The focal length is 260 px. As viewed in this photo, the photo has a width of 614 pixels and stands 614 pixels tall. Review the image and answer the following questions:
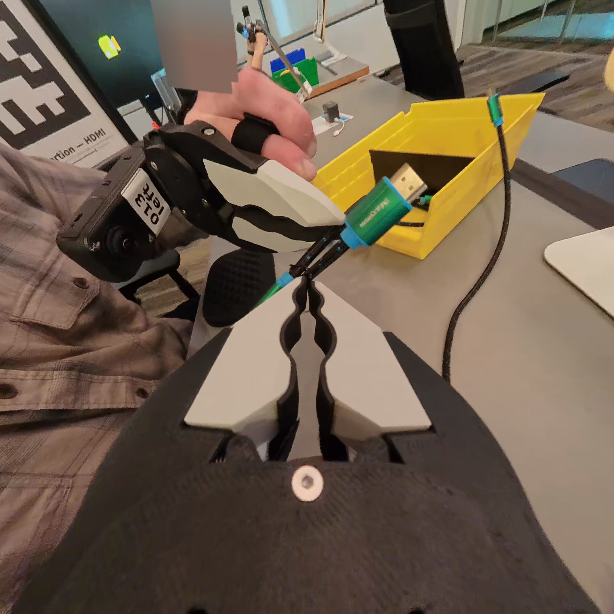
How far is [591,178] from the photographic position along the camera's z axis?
1.253ft

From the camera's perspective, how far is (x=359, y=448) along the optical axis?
70 millimetres

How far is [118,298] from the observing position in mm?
311

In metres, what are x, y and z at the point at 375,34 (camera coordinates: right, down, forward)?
(0.998, -3.965, 3.746)

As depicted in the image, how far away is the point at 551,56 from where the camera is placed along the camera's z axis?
2.63m

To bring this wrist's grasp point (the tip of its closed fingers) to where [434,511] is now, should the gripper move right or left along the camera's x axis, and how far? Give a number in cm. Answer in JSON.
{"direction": "right", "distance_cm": 2.2}

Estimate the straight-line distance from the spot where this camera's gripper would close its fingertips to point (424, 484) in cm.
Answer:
11.6

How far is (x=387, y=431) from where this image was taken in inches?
2.48

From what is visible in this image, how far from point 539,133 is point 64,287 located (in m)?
0.80

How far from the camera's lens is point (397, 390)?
0.07 metres

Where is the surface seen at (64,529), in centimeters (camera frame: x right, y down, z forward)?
(-17.3, 15.8, 18.4)

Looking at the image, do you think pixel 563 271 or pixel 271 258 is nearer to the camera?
pixel 563 271

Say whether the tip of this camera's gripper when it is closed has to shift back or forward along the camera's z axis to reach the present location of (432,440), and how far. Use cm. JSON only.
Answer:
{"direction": "back", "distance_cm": 9.1}

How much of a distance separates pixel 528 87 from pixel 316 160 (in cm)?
77.9

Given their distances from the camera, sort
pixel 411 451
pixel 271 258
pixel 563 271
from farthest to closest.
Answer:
pixel 271 258
pixel 563 271
pixel 411 451

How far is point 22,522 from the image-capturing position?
6.59 inches

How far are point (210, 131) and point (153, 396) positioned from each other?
0.15m

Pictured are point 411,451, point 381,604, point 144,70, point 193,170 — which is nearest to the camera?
point 381,604

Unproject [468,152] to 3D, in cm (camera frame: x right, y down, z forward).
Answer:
(29.7, -28.3, 47.3)

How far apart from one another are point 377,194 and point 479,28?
5.71 metres

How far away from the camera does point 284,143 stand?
6.24 inches

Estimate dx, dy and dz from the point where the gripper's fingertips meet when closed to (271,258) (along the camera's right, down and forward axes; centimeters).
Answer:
(-6.6, -7.3, 32.0)

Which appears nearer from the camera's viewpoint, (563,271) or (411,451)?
(411,451)

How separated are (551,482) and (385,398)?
229 millimetres

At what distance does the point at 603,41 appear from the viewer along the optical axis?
2.49 metres

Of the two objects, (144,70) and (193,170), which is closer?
(193,170)

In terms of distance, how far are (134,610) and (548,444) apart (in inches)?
11.25
